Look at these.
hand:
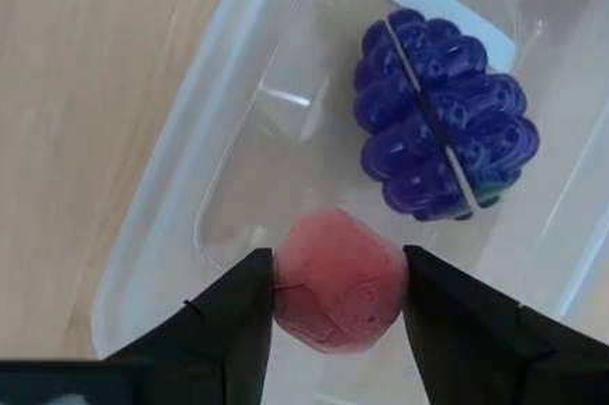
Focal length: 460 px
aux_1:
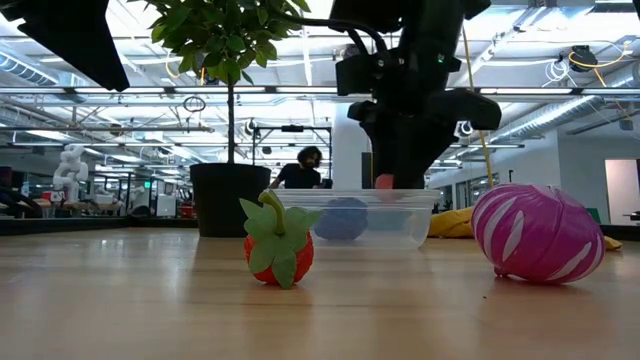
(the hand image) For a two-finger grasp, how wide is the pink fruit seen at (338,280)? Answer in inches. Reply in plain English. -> 1.1 in or so.
